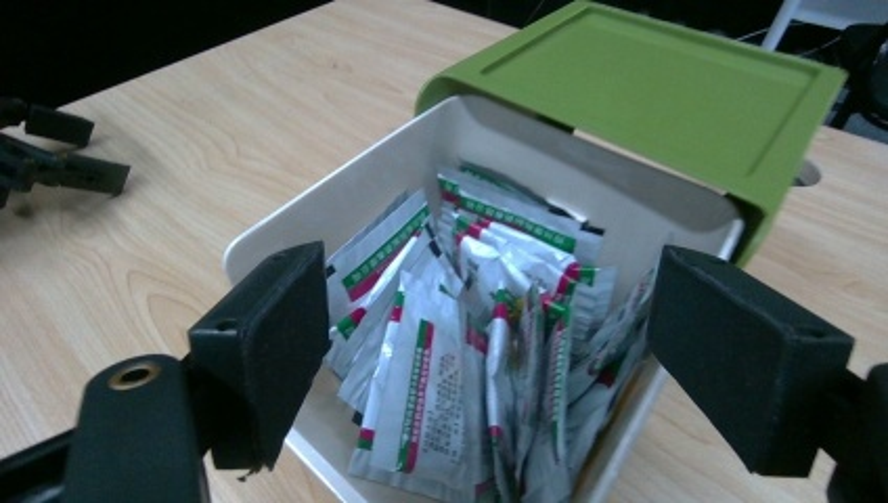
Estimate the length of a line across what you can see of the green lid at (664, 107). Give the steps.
Actual span ~ 13.8 cm
Edges: (509, 35), (796, 169)
Span in pixels = sqrt((796 - 509)**2 + (169 - 35)**2) = 317 px
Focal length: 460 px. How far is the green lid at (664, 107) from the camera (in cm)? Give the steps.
Distance = focal length * actual span / span in pixels = 460 * 13.8 / 317 = 20.0 cm
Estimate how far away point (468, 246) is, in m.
0.204
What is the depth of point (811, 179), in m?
0.362
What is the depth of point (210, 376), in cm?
6.5
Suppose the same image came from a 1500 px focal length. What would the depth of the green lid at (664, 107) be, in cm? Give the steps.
Distance = focal length * actual span / span in pixels = 1500 * 13.8 / 317 = 65.3 cm
